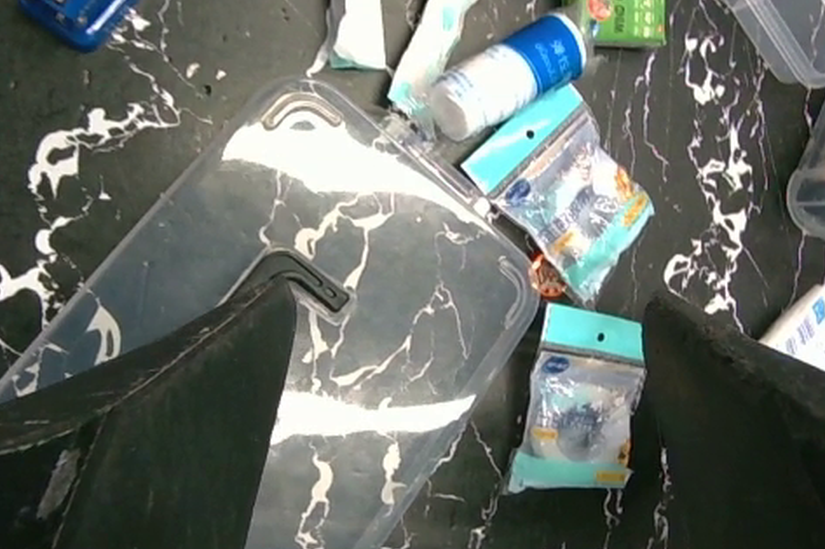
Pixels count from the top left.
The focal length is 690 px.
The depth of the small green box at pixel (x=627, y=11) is 0.36m.
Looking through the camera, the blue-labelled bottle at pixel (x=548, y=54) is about 0.33m away.
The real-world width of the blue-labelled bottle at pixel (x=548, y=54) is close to 0.03m.
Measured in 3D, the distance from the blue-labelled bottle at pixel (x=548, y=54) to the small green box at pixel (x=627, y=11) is 0.07m.
